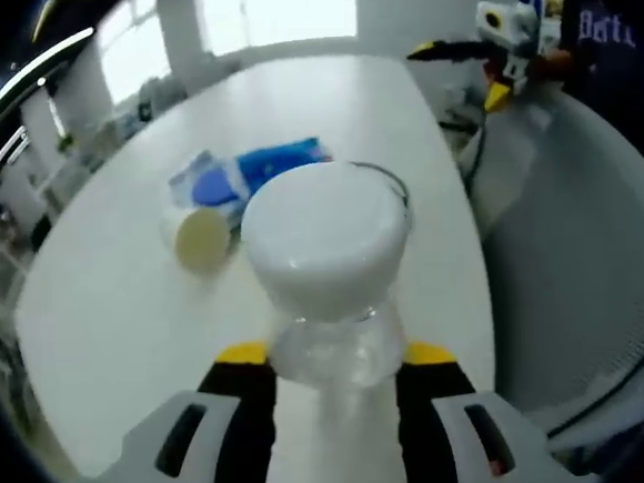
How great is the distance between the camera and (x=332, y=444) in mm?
133

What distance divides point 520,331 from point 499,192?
17.8cm

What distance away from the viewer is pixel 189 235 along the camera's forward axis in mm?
211

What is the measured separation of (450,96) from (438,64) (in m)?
0.349

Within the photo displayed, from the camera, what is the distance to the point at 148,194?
38.0 centimetres

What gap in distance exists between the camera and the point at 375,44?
164.5 cm

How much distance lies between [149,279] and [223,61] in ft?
9.496

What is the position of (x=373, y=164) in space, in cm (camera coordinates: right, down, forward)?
(8.0, -12.1, 35.2)

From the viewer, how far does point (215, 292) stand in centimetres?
23.1

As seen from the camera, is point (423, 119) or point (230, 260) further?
point (423, 119)

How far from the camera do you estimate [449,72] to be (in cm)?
162.1

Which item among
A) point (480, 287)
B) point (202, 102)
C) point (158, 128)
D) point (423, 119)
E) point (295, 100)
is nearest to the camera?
point (480, 287)

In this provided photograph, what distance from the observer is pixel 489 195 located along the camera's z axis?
0.262 m

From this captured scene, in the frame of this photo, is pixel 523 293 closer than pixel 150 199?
Yes

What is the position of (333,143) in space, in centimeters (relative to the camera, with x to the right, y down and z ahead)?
(2.0, -17.8, 40.5)

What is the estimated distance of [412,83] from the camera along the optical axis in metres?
0.732

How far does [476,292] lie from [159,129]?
1.082 meters

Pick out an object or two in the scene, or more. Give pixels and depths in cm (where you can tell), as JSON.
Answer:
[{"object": "paper cup", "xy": [203, 239], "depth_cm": 22.8}, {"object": "blue packet", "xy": [259, 170], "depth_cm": 29.5}, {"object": "bottle cap", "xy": [325, 239]}, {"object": "table", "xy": [112, 318]}]
